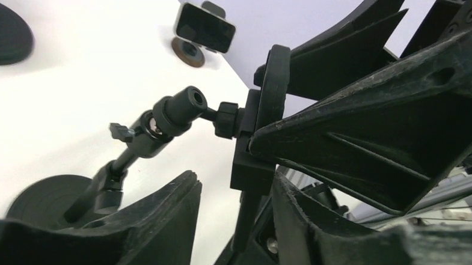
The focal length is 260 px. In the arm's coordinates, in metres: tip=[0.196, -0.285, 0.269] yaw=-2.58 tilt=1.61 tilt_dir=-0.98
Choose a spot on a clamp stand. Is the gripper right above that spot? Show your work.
Clamp stand: at (8, 33)
Spot straight below the gripper: (234, 176)
Gap right in the image ≈ -0.220 m
Gap up in the image ≈ 0.261 m
Image right, in the arm's axes = (cos(yaw), sin(yaw)) = (cos(-2.58), sin(-2.58)) = (-0.846, -0.533)
Image up, in the arm's axes = (-sin(yaw), cos(yaw)) = (0.533, -0.846)
Move = gap right · image right + gap up · image up = -0.220 · (-0.846, -0.533) + 0.261 · (0.533, -0.846) = (0.325, -0.104) m
Target = tip + move = (0.196, -0.285) + (0.325, -0.104) = (0.521, -0.389) m
Distance to move = √(0.325² + (-0.104)²) = 0.341 m
Lined up (within 0.02 m)? 0.341 ≥ 0.02, so no
